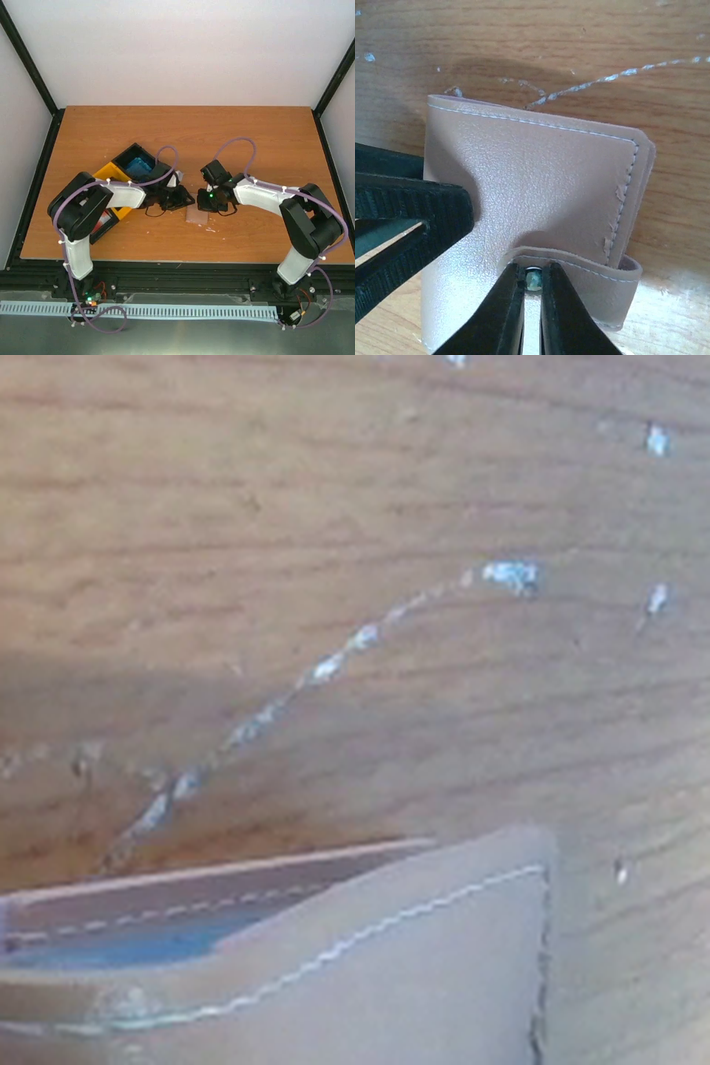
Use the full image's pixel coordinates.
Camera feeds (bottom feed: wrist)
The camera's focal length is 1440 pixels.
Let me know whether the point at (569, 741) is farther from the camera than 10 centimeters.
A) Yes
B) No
A
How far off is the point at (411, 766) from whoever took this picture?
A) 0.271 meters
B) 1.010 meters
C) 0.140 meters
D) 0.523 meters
C
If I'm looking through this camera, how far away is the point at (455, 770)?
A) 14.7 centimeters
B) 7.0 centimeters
A
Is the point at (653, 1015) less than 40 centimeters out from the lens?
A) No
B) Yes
B
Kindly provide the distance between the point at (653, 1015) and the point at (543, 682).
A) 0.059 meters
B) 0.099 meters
A
